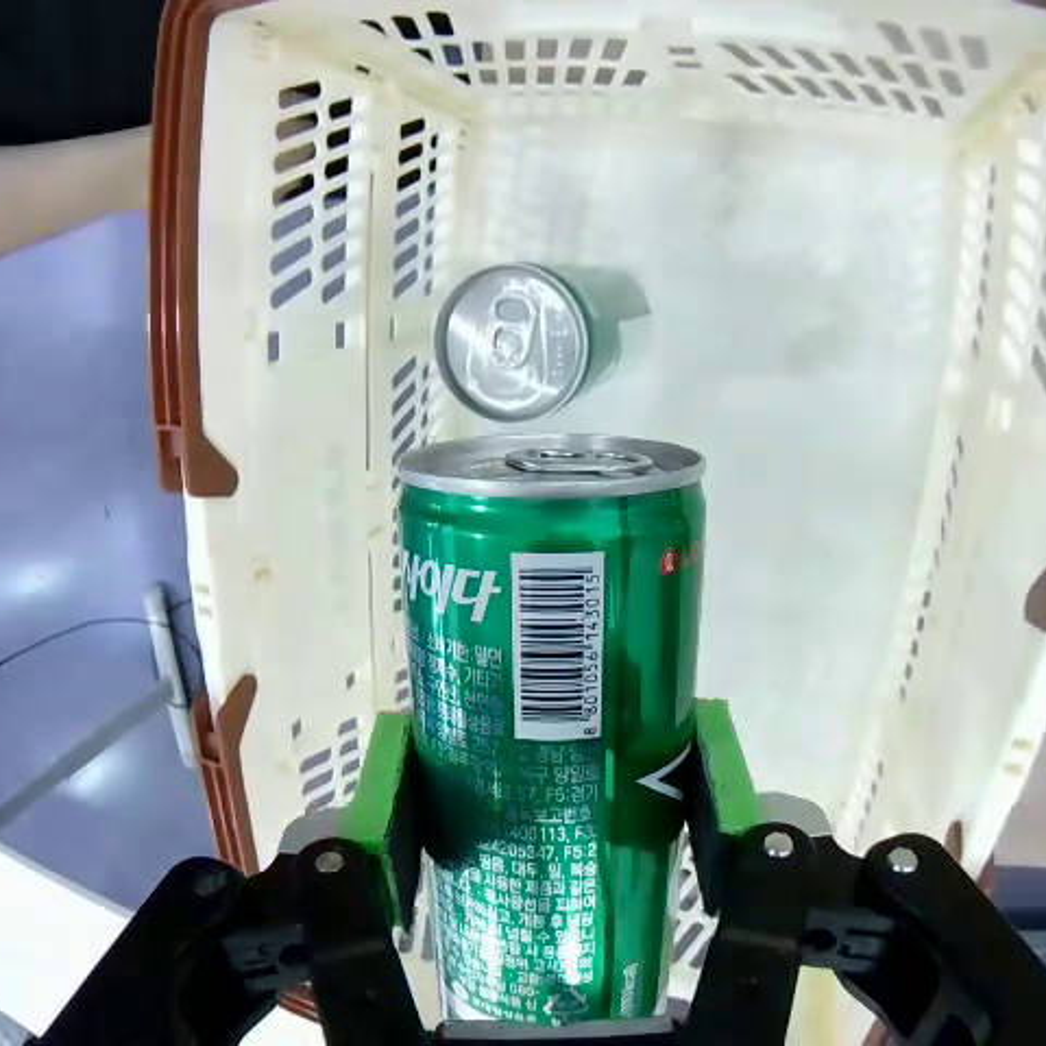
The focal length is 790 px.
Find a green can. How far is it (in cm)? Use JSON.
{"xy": [550, 545], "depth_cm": 11.0}
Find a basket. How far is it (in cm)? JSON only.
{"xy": [885, 216], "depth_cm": 30.9}
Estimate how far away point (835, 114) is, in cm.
27.8
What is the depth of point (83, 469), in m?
1.62
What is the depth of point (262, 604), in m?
0.26
